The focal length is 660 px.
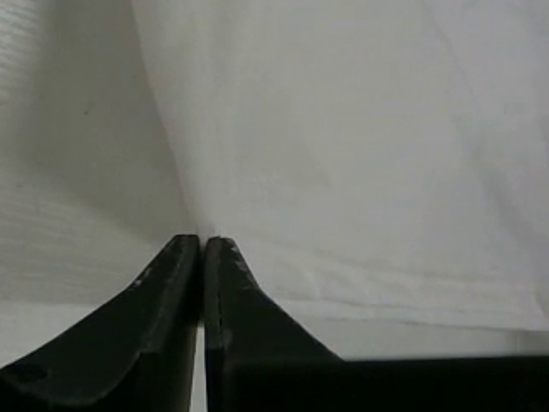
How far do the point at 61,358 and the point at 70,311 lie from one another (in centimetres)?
12.9

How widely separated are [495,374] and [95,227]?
182mm

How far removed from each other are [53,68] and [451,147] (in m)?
0.206

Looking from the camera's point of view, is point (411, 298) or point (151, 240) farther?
point (411, 298)

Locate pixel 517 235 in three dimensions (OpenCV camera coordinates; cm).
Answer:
(13.4, 1.6, 37.7)

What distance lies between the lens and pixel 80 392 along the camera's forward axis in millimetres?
66

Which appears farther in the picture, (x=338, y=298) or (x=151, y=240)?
(x=338, y=298)

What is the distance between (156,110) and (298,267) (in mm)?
89

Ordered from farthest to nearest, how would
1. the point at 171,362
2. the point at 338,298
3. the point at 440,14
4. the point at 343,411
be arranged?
1. the point at 440,14
2. the point at 338,298
3. the point at 171,362
4. the point at 343,411

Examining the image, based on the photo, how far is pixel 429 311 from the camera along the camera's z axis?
13.10 inches

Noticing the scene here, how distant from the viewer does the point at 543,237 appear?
39.8 centimetres

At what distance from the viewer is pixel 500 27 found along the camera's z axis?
350 millimetres

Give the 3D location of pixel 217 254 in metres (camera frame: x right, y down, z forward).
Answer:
(-0.011, 0.009, 0.128)

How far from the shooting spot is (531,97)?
0.375 meters

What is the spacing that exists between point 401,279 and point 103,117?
16.8 cm

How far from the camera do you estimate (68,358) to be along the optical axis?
3.11 inches

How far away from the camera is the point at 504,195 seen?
363 mm

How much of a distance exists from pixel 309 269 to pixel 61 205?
0.111 metres

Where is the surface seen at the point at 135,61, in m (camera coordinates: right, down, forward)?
(-0.045, -0.047, 0.207)

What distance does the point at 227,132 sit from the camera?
23.4 cm

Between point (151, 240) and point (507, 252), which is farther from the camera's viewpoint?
point (507, 252)

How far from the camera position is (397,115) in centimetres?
29.8

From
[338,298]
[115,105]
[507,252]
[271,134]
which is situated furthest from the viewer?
[507,252]
